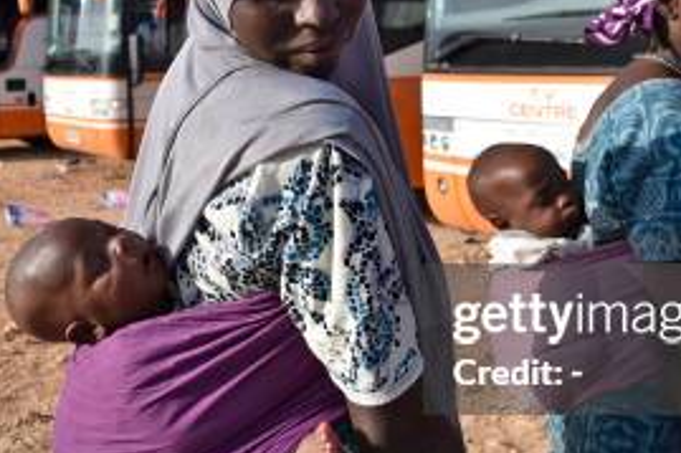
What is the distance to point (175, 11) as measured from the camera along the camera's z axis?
11590 millimetres

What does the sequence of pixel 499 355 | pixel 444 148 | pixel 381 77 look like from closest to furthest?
pixel 381 77
pixel 499 355
pixel 444 148

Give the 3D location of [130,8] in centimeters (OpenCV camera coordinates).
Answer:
(-227, -236, 1142)

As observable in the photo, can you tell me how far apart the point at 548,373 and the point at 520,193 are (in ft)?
1.17

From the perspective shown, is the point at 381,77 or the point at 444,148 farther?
the point at 444,148

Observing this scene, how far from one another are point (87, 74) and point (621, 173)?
35.9 feet

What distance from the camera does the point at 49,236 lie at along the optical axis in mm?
1325

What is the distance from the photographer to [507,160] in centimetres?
195

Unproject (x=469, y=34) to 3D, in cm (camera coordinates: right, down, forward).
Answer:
(71, -106, 591)

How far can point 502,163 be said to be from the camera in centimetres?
195

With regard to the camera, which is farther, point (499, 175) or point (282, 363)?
point (499, 175)

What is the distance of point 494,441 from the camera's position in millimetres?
4281

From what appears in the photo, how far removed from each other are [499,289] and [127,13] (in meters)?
10.3

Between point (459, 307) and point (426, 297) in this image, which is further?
point (459, 307)

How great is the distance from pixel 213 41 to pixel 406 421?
1.69 feet

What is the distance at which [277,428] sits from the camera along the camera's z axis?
4.15 ft

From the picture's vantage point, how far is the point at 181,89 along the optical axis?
132cm

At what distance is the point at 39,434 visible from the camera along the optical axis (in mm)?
4337

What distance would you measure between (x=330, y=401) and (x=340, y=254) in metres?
0.22

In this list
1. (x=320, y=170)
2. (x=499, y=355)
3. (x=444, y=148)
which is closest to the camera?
(x=320, y=170)

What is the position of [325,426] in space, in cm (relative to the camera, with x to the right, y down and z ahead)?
(-2, 23, 125)

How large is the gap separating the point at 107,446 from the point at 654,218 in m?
0.81

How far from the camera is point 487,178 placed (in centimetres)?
196
